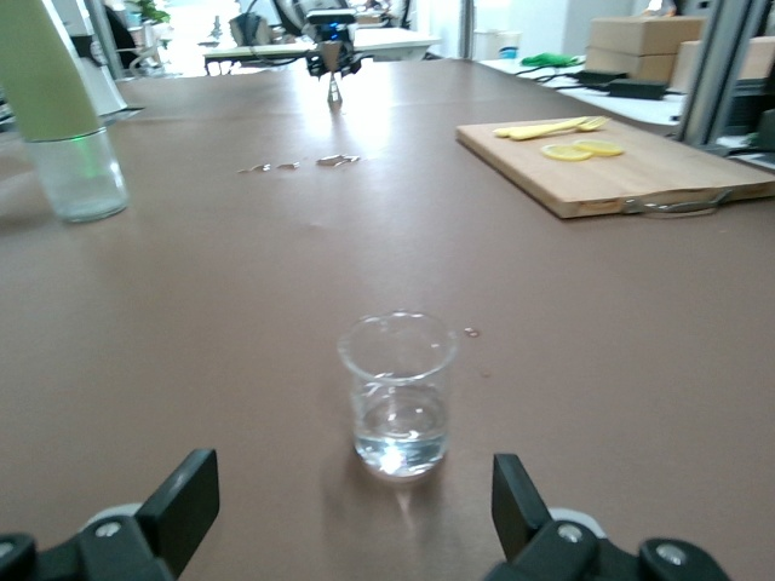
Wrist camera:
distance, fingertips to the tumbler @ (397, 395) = 4.4 cm.
